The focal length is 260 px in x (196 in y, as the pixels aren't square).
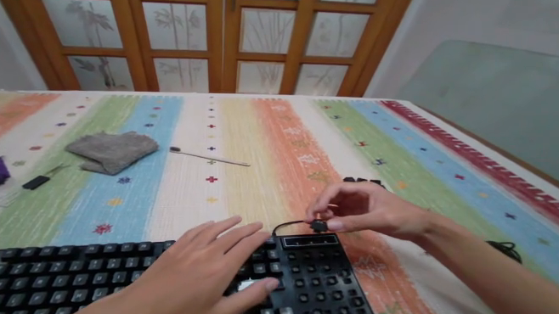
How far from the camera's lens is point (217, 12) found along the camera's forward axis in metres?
1.74

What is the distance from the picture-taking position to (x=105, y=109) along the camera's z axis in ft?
2.11

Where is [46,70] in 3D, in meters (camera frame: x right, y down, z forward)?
(-1.727, -0.856, 1.766)

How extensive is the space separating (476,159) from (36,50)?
2.54m

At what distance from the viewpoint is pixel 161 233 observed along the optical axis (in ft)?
1.09

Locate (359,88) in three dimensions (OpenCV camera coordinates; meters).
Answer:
(0.669, -0.779, 2.441)

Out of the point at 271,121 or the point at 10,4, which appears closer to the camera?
the point at 271,121

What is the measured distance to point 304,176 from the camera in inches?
19.55

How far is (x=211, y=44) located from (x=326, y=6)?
2.681 ft

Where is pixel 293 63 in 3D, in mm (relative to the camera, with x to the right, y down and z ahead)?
(98, -973, 2167)

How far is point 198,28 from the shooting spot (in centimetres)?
185.9

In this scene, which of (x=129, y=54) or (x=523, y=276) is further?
(x=129, y=54)

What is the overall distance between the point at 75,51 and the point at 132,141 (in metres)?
1.97

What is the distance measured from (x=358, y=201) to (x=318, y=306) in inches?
6.13

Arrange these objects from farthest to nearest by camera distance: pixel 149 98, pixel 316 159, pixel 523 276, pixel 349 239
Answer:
pixel 149 98, pixel 316 159, pixel 349 239, pixel 523 276

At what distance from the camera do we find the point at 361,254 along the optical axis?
0.36 m

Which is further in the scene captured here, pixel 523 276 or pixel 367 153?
pixel 367 153

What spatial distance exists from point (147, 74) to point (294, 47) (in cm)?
116.0

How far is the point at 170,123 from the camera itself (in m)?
0.61

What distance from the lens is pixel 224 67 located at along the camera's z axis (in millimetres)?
2071

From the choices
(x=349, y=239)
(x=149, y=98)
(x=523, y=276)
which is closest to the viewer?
(x=523, y=276)

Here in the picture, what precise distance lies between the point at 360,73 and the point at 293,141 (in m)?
1.99

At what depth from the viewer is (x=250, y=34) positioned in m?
1.95
